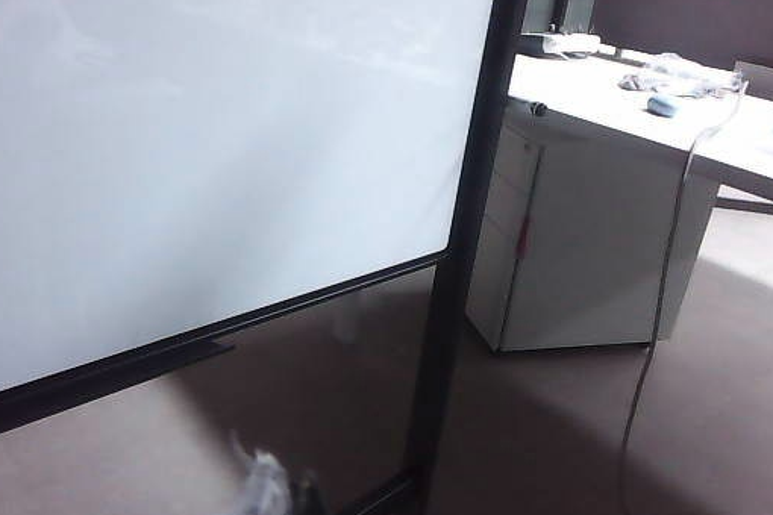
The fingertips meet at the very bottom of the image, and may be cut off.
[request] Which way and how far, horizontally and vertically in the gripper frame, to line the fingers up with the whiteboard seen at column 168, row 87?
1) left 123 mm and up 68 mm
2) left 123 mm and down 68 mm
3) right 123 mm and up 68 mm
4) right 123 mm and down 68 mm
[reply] 2)
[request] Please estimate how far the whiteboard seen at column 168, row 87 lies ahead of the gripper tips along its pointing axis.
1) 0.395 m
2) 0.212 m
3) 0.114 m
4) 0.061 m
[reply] 1)
